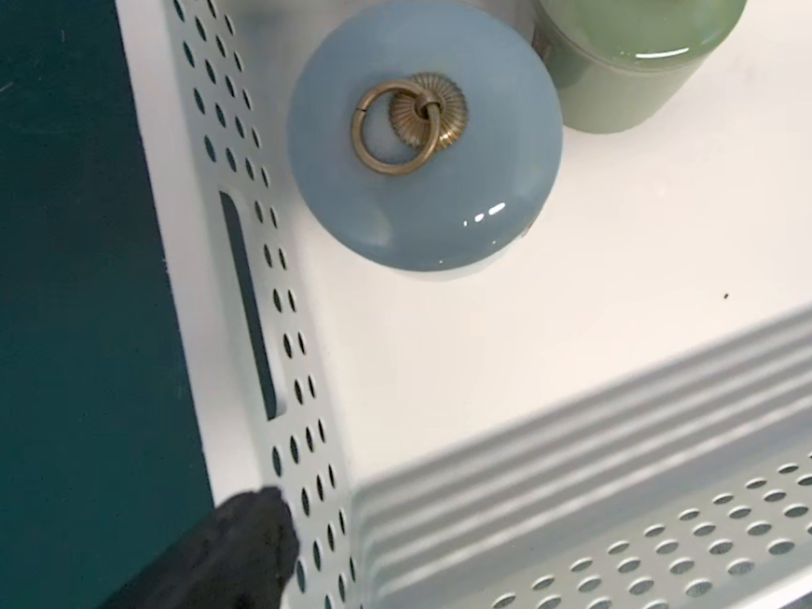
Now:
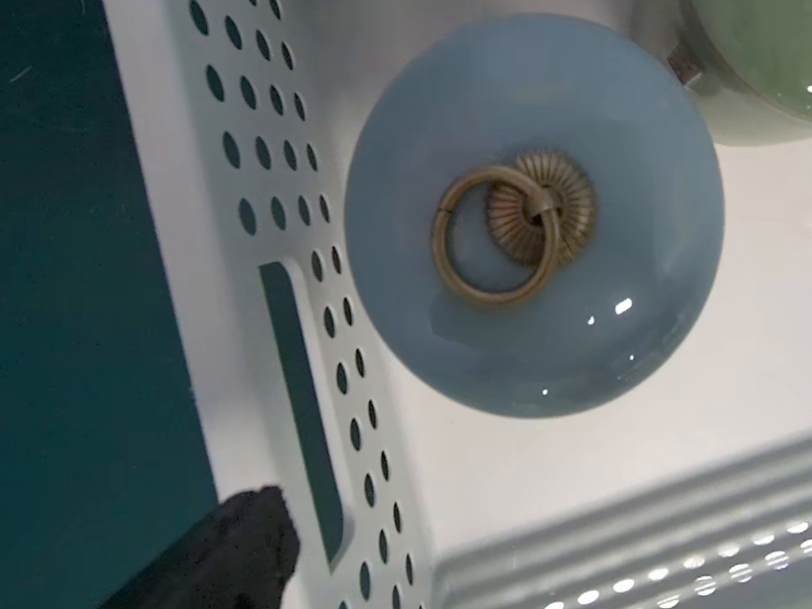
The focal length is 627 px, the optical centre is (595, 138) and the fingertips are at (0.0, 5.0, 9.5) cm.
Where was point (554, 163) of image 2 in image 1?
[436, 80]
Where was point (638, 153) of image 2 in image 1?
[496, 79]
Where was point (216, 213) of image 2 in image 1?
[190, 141]
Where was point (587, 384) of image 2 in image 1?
[466, 237]
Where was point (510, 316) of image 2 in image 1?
[407, 182]
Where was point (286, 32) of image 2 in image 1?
[236, 45]
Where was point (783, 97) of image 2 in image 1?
[599, 50]
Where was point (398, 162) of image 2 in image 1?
[327, 85]
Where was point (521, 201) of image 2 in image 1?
[413, 103]
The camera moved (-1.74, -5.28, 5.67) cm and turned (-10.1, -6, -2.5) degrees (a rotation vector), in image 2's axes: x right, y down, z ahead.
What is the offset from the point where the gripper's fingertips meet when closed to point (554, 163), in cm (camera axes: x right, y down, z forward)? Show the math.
In image 1: (436, 80)
Lens distortion: small
With the camera's turn undone = (436, 80) rotated by (10.1, 6, 2.5) degrees = (506, -38)
Parallax in y = -38 − 163 = -201 px
Pixels from centre = -38 − 138 = -176 px
Depth = (focal length × move down − pixels from centre × move ahead) ÷ parallax = (627 × (-5.28) − (-176) × 5.67) ÷ (-201) = (-3310.56 − (-997.92)) ÷ (-201) = -2312.64 ÷ (-201) = 11.5 cm
Right of the camera = (x − centre x) × depth ÷ focal length = (554 − 595) × 11.5 ÷ 627 = -0.8 cm
Down from the camera = (y − centre y) × depth ÷ focal length = (163 − 138) × 11.5 ÷ 627 = 0.5 cm
Offset = (right, down, depth) − fingertips = (-0.8, 0.5, 11.5) − (0.0, 5.0, 9.5) = (-0.8, -4.5, 2.0) cm
Between the fingers? no
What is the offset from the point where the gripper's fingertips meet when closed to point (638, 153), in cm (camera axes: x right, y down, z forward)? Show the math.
In image 1: (496, 79)
Lens distortion: small
With the camera's turn undone = (496, 79) rotated by (10.1, 6, 2.5) degrees = (566, -37)
Parallax in y = -37 − 153 = -190 px
Pixels from centre = -37 − 138 = -175 px
Depth = (focal length × move down − pixels from centre × move ahead) ÷ parallax = (627 × (-5.28) − (-175) × 5.67) ÷ (-190) = (-3310.56 − (-992.25)) ÷ (-190) = -2318.31 ÷ (-190) = 12.2 cm
Right of the camera = (x − centre x) × depth ÷ focal length = (638 − 595) × 12.2 ÷ 627 = 0.8 cm
Down from the camera = (y − centre y) × depth ÷ focal length = (153 − 138) × 12.2 ÷ 627 = 0.3 cm
Offset = (right, down, depth) − fingertips = (0.8, 0.3, 12.2) − (0.0, 5.0, 9.5) = (0.8, -4.7, 2.7) cm
Between the fingers? no
